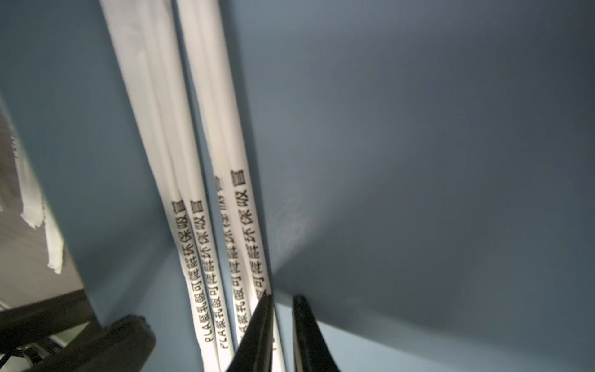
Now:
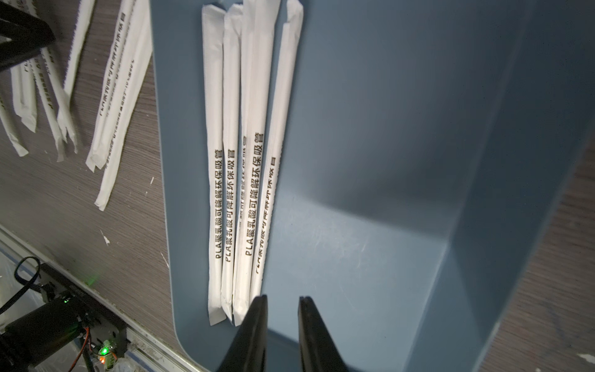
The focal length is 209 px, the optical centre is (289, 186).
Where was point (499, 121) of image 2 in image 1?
out of view
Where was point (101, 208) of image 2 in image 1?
[57, 271]
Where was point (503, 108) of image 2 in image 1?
out of view
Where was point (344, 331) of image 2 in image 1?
out of view
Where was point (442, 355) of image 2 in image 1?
out of view
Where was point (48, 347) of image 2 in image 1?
out of view
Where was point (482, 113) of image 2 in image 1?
out of view
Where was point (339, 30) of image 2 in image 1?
out of view
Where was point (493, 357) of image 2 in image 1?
out of view
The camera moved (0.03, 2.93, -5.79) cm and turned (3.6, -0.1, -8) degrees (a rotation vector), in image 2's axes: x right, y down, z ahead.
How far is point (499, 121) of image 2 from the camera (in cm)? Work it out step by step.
Match in image 1: out of view, so can't triangulate
Depth by eye ≈ 9.6 cm
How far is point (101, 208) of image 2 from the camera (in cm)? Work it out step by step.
Match in image 1: (57, 271)
Lens distortion: small
Corrected for the turn = (57, 271) rotated by (-3.6, 0.1, 8) degrees = (42, 252)
Parallax in x = 42 - 101 = -59 px
Pixels from centre = 42 - 289 = -247 px
Depth = (focal length × move right - pixels from centre × move ahead) / parallax = (209 × 0.03 - (-247) × (-5.79)) / (-59) = (6.27 - 1430.13) / (-59) = -1423.86 / (-59) = 24.1 cm
